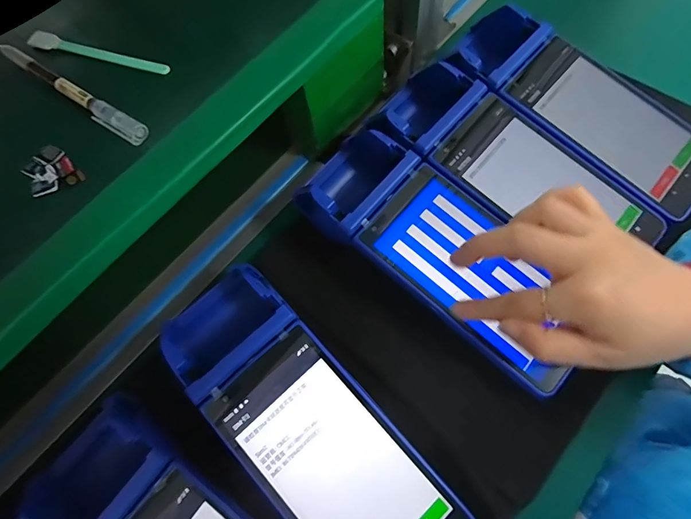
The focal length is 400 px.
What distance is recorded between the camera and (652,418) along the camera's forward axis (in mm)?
311

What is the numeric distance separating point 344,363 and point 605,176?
0.767ft

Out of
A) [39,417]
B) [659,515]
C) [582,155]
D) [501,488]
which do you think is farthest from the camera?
[39,417]

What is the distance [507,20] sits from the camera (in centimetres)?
33.3

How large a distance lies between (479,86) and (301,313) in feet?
0.716

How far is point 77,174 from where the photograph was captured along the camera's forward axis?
0.795 ft

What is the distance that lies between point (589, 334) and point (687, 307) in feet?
0.163

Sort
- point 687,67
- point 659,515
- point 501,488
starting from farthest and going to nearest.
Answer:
point 687,67 > point 501,488 > point 659,515

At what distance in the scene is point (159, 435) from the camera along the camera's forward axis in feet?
0.772

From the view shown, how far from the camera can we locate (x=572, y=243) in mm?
214

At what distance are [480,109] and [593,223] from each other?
129mm

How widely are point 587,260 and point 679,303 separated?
5.0 centimetres

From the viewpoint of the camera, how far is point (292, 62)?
12.95 inches

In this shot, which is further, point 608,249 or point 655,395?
point 655,395

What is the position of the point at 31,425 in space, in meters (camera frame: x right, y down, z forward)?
(-0.255, 0.134, 0.322)

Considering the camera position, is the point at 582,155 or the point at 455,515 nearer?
the point at 455,515

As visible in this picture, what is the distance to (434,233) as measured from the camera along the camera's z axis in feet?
0.901

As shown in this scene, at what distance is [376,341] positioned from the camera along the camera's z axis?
11.38 inches

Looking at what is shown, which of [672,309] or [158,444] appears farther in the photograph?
[158,444]

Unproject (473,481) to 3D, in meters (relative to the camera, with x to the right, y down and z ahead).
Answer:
(0.081, 0.139, 0.248)

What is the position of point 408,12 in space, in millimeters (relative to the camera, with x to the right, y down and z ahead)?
(53, -209, 335)

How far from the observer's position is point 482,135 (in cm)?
29.8

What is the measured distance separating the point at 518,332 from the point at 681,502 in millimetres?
115
